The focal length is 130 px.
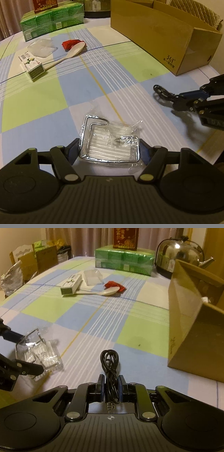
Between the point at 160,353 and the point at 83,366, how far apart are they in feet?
0.46

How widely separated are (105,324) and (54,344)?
0.373ft

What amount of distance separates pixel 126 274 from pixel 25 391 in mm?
531

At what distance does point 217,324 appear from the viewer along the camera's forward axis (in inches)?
4.70

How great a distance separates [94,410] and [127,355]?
0.11 meters

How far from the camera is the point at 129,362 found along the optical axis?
0.698 feet

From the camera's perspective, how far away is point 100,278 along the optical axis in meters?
0.45

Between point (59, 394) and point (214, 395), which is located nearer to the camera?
point (59, 394)

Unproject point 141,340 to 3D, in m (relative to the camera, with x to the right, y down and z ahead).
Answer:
(0.057, 0.002, 0.247)

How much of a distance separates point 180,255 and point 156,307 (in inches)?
14.25

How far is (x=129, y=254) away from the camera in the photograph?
1.499ft

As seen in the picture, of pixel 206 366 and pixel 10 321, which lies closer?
pixel 206 366

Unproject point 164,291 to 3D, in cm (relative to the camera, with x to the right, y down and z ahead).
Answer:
(18.8, -17.5, 41.3)

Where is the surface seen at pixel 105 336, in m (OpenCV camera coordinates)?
(-0.012, -0.007, 0.250)

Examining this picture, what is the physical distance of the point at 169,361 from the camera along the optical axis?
199 millimetres

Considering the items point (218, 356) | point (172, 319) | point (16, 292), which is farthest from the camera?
point (16, 292)

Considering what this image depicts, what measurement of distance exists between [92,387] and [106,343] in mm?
146

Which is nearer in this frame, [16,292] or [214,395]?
[214,395]

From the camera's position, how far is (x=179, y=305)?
0.22m

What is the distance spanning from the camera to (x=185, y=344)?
0.532ft

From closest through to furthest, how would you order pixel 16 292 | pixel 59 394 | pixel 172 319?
1. pixel 59 394
2. pixel 172 319
3. pixel 16 292

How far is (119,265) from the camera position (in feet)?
1.66

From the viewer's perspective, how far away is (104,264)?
52.3cm
